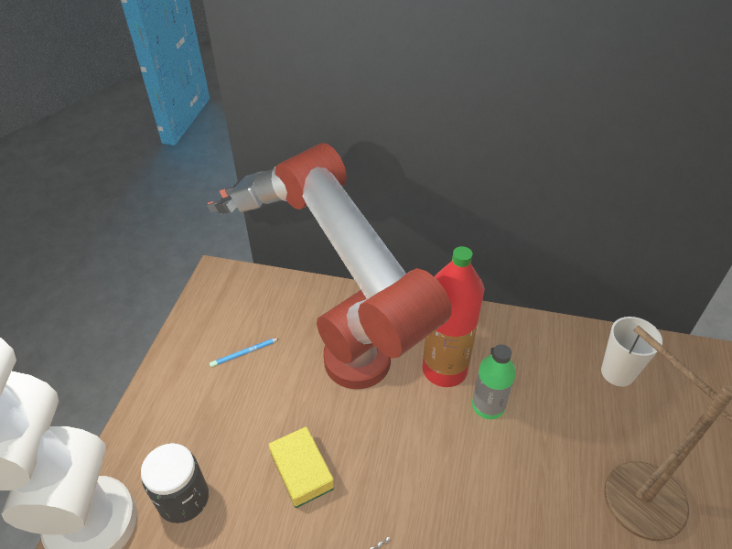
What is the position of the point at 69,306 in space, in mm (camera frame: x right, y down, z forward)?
(-1012, 111, 2132)

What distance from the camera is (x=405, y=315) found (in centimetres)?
91.1

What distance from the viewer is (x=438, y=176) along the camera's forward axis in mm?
1428

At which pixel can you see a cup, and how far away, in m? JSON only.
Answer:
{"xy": [620, 359], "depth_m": 0.905}

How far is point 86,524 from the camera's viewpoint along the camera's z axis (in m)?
0.917

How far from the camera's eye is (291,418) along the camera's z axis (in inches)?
44.41

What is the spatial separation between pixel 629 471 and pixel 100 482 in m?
0.871

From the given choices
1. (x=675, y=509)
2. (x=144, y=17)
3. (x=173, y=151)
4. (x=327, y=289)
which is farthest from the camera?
(x=173, y=151)

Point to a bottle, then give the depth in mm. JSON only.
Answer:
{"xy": [460, 328], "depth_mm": 1043}

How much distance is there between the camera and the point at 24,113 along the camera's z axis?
2.854 m

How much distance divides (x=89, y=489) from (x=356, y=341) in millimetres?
460

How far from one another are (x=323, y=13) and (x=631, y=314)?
1056 millimetres

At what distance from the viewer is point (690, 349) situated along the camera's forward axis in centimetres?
123.1

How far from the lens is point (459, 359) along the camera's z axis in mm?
1111

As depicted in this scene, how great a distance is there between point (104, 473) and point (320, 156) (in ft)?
2.272

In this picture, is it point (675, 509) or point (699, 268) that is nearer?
point (675, 509)

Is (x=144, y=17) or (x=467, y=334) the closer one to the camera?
(x=467, y=334)

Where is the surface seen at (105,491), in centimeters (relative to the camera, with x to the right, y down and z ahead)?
(-41.7, 34.8, 99.9)

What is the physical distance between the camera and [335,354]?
44.61 inches
